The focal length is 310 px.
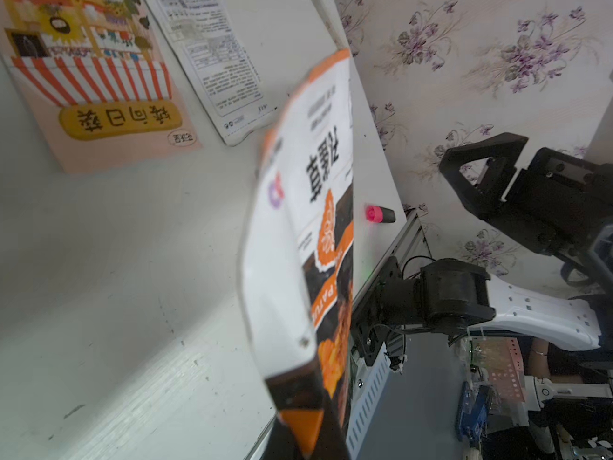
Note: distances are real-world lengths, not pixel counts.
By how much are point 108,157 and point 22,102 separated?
0.050 meters

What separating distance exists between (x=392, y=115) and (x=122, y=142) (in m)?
0.614

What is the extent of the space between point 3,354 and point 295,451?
0.583 ft

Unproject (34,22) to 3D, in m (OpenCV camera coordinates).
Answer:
(-0.173, -0.124, 0.199)

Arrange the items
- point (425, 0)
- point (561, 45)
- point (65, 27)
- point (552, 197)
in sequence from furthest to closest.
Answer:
1. point (425, 0)
2. point (561, 45)
3. point (552, 197)
4. point (65, 27)

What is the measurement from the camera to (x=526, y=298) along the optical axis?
42.3 cm

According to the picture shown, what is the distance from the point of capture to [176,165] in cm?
25.9

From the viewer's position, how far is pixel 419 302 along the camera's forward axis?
433 mm

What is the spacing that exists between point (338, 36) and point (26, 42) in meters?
0.493

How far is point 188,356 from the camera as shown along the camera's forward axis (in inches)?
9.35

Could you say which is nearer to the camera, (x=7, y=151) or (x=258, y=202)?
(x=258, y=202)

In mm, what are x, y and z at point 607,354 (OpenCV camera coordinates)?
(419, 163, 432)

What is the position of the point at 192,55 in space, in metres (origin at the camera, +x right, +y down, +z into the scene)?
(-0.107, -0.153, 0.293)

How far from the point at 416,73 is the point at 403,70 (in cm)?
2.9

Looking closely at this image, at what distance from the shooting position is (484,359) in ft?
2.630

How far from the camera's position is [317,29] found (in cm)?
52.3

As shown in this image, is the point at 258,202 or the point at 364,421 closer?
the point at 258,202

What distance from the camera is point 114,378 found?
0.198 m

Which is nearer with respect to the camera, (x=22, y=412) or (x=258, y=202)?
(x=258, y=202)

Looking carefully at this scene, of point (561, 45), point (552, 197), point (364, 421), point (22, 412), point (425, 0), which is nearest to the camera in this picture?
point (22, 412)

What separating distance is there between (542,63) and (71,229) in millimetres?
744

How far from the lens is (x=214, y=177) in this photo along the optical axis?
0.944 feet

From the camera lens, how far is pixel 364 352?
418 millimetres
